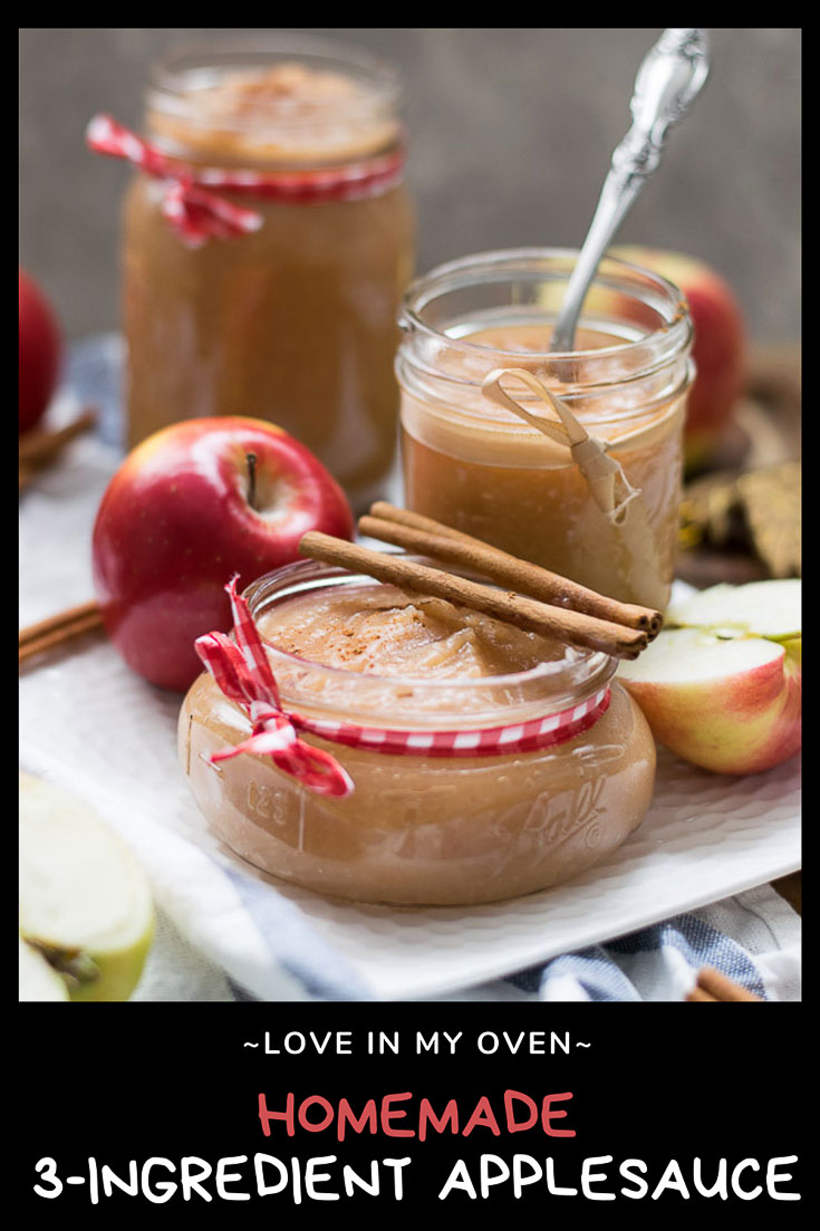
- Find the depth of the silver spoon.
- Approx. 0.554 m
- wondering how long the whole red apple at 201,534 is
- Approx. 0.068 m
- Which is further into the scene, the glass mason jar at 423,790 or the whole red apple at 201,534?
- The whole red apple
- Need to know how long the cinnamon stick at 479,597 is before moving on.
- Approx. 0.082 m
- Estimate, in the real 3D scene, the distance from the whole red apple at 201,534 to the cinnamon stick at 479,597.
- Approx. 0.084 m
- How long is it, the glass mason jar at 423,790?
- Approx. 0.104 m
